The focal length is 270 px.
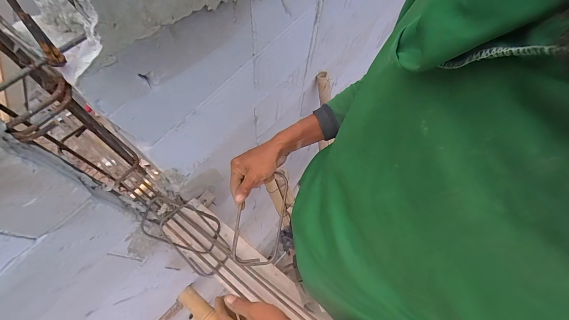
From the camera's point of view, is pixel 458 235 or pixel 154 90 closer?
pixel 458 235

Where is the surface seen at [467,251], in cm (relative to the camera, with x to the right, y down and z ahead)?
(12.7, 6.3, 18.4)

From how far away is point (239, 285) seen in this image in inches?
26.75

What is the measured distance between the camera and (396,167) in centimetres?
24.9

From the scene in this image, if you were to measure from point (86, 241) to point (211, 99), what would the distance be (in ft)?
1.209

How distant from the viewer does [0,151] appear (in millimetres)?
296

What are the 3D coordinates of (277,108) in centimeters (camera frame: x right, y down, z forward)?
(-2.4, -17.7, 91.4)

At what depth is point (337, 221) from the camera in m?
0.371

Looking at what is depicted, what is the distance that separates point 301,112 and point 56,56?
36.02 inches

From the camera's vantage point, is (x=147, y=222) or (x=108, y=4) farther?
(x=147, y=222)

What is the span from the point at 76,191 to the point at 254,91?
1.455 feet

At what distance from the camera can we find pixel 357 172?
318 millimetres

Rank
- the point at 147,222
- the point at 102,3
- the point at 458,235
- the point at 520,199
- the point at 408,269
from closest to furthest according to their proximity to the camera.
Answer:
the point at 520,199 → the point at 458,235 → the point at 408,269 → the point at 102,3 → the point at 147,222

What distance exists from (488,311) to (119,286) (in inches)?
34.54

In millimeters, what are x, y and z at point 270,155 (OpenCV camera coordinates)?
(-26, -8, 491)

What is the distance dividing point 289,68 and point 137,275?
2.545 feet

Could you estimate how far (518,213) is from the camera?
0.527 ft

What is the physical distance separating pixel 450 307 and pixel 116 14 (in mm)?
426

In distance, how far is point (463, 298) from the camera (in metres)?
0.187

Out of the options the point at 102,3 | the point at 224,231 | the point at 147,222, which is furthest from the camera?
the point at 224,231

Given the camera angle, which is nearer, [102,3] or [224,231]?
[102,3]

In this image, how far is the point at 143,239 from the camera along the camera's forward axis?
2.259 feet

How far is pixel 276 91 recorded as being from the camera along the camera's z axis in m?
0.822
